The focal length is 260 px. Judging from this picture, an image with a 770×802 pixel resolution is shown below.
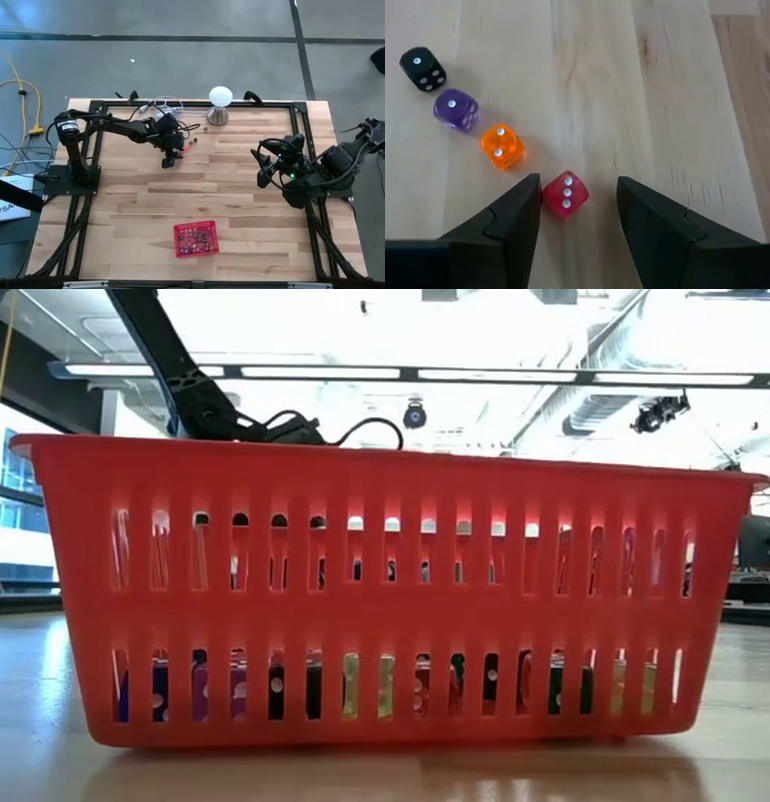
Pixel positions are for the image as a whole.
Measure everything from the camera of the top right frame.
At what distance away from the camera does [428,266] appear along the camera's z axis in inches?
1.31

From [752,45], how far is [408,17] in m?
0.151

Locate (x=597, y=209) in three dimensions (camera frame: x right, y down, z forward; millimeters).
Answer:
(7, 24, 96)

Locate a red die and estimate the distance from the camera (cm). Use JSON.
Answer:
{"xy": [565, 193], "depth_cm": 8.8}

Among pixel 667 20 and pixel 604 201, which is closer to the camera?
pixel 604 201

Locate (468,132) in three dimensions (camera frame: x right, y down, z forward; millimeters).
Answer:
(-42, -5, 97)

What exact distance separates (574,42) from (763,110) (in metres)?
0.085

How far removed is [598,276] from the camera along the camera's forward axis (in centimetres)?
9.1

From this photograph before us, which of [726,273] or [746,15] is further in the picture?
[746,15]

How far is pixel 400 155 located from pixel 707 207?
11.7 cm

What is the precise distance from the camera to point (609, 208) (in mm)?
97

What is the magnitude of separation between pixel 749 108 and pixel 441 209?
5.09 inches

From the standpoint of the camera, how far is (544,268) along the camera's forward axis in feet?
0.291

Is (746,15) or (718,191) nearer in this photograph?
(718,191)

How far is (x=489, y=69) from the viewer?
4.07 inches

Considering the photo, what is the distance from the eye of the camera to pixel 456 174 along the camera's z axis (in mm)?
92

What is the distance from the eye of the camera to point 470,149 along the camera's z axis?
0.095 m

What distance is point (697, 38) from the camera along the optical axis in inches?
4.73
